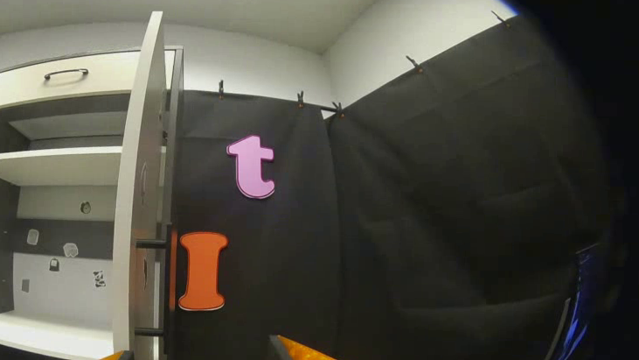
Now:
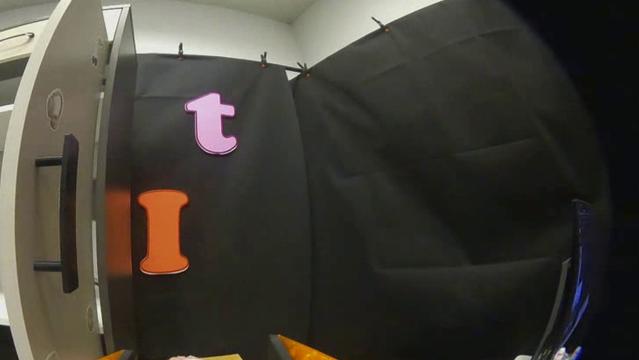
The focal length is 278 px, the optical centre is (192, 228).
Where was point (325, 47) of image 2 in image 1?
[358, 85]
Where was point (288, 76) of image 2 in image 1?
[323, 116]
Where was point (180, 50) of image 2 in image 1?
[220, 88]
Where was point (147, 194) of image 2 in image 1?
[189, 236]
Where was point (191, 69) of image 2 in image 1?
[232, 110]
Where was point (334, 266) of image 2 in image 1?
[360, 305]
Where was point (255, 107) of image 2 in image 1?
[292, 149]
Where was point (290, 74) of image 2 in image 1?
[325, 114]
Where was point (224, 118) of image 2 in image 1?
[263, 162]
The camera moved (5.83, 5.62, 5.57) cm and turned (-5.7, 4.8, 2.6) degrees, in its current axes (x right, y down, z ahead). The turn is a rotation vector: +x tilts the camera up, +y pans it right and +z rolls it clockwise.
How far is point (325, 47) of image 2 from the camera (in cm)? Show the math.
Match in image 1: (358, 85)
Lens distortion: too large to triangulate
Depth by eye ≈ 144.3 cm
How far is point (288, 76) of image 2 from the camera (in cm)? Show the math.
Match in image 1: (323, 116)
Lens distortion: too large to triangulate
Depth by eye ≈ 107.1 cm
